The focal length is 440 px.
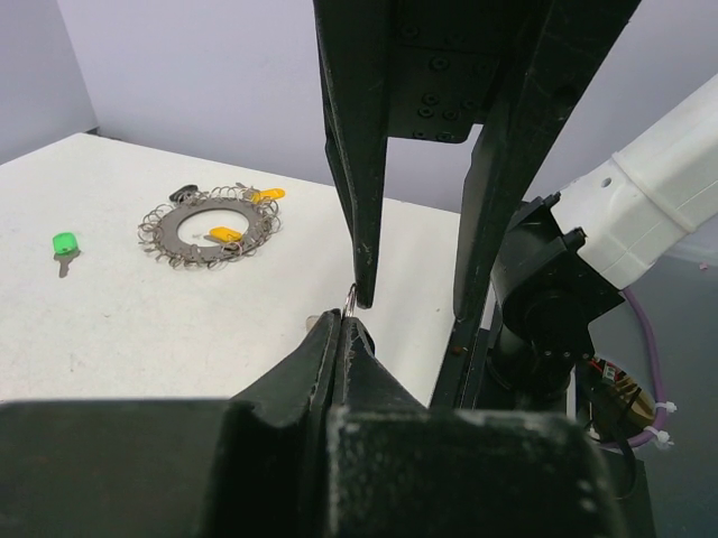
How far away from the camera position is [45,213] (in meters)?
0.56

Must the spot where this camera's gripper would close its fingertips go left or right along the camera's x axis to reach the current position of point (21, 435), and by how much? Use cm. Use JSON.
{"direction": "left", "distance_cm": 2.0}

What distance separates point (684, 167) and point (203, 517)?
0.924 ft

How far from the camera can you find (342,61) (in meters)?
0.12

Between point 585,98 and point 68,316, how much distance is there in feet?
1.97

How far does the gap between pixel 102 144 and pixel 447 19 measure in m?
0.76

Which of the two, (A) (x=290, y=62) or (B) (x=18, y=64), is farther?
(B) (x=18, y=64)

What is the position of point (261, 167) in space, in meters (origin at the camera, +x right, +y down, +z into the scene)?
(-0.156, -0.176, 0.726)

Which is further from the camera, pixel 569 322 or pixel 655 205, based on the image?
pixel 569 322

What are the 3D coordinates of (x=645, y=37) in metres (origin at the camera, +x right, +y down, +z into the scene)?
(0.300, -0.246, 0.453)

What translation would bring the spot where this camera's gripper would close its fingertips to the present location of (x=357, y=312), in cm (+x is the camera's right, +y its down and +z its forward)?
(0.6, 2.0, 28.6)

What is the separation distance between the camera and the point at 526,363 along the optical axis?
33.7 cm

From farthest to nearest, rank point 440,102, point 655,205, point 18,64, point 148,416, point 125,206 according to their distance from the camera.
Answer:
point 18,64 > point 125,206 > point 655,205 > point 440,102 > point 148,416

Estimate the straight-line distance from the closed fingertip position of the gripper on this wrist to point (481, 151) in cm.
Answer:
7.7

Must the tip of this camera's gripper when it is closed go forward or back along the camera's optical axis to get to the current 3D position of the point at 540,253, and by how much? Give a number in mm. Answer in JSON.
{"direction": "forward", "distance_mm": 125}

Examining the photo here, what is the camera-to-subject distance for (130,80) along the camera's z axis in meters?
0.72

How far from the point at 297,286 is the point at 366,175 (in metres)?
0.33

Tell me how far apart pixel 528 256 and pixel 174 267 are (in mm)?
368

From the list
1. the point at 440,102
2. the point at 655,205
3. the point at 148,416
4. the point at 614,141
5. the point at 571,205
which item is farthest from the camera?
the point at 614,141

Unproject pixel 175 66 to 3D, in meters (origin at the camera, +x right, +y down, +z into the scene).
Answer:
(-0.279, -0.320, 0.674)

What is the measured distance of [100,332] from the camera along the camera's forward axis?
1.323 ft

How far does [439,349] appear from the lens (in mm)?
402

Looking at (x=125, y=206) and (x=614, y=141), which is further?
(x=125, y=206)

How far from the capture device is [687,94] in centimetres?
47.0

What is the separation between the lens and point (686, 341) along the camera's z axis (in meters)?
0.42

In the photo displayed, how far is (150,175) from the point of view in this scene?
645 mm

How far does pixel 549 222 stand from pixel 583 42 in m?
0.19
